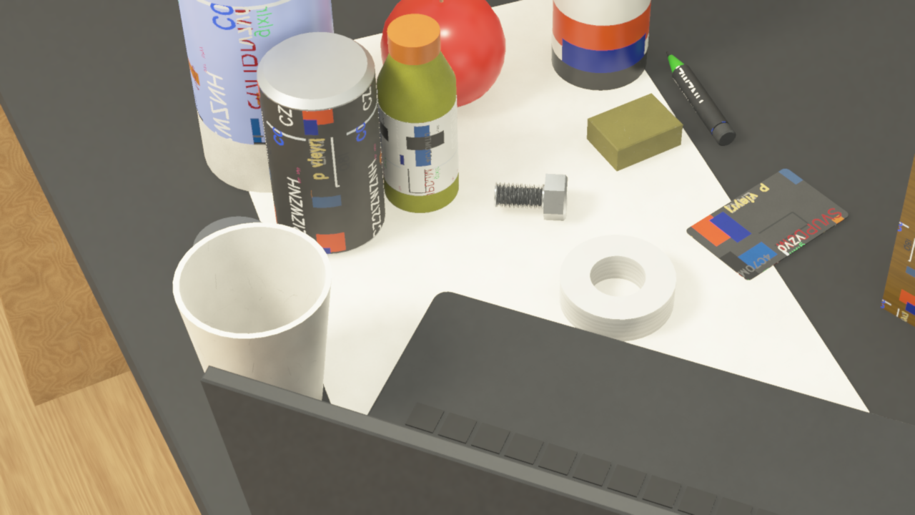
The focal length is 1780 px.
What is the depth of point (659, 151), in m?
1.108
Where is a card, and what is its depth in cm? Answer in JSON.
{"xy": [766, 224], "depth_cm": 106.5}
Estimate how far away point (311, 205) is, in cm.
102.2
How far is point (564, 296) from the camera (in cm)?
100.8
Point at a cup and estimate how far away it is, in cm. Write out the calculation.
Position in the image: (256, 299)
Opposite edges: (175, 302), (328, 314)
Size in the image = sqrt((328 - 175)^2 + (314 - 302)^2) = 153 px
Physical size: about 7.8 cm
Distance = focal length * physical size / size in the image = 1780 * 7.8 / 153 = 90.7 cm
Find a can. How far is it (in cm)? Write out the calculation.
Position in the image: (323, 139)
Opposite edges: (312, 32), (329, 254)
Size in the image = sqrt((329 - 312)^2 + (254 - 32)^2) = 223 px
Physical size: about 13.3 cm
Distance = focal length * physical size / size in the image = 1780 * 13.3 / 223 = 106.2 cm
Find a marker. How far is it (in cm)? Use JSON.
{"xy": [701, 101], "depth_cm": 112.8}
